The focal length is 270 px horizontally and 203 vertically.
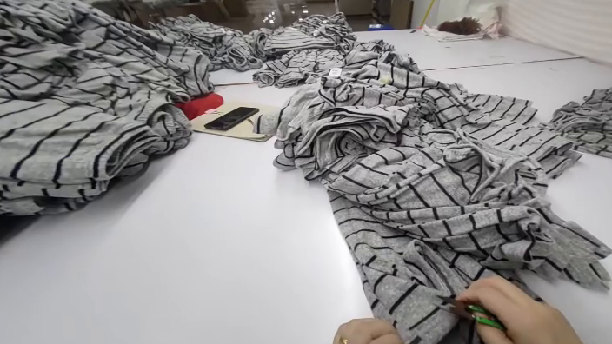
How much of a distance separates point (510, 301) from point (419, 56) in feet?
5.186

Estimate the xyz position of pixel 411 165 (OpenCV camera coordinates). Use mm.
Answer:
(168, -13, 406)

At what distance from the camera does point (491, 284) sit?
248 millimetres

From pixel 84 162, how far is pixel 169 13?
1063.0 centimetres

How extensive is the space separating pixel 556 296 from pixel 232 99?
1135mm

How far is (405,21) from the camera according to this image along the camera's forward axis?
2.709 metres

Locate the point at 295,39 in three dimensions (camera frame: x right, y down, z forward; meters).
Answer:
(-0.043, -0.802, 1.222)

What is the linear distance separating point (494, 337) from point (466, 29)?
202.2 centimetres

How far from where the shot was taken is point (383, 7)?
6226 millimetres

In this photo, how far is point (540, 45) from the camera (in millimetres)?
1165

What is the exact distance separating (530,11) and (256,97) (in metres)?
1.675

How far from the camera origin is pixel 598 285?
0.282 metres

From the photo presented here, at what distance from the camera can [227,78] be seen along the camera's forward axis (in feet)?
4.291

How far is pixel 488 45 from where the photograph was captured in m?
1.336

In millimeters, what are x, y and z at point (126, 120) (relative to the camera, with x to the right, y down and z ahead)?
(-336, -140, 642)

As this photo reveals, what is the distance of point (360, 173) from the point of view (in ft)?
1.411

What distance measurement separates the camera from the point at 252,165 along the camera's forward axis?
720 mm
